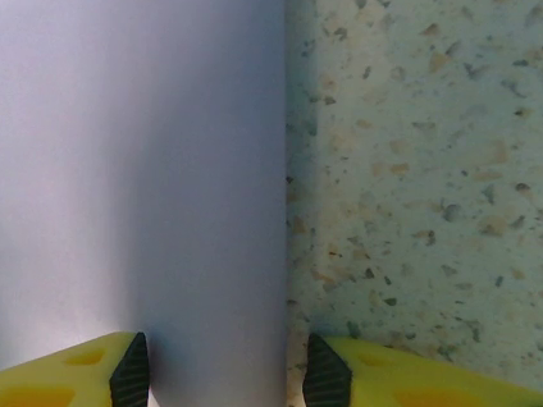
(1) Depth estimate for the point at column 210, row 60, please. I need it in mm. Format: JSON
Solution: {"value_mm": 83}
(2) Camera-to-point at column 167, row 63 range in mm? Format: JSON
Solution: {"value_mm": 86}
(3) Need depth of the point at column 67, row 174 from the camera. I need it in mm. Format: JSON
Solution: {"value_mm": 101}
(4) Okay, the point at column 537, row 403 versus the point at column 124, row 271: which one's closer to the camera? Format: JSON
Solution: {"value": "point at column 537, row 403"}
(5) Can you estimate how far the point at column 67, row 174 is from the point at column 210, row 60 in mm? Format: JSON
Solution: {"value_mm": 42}
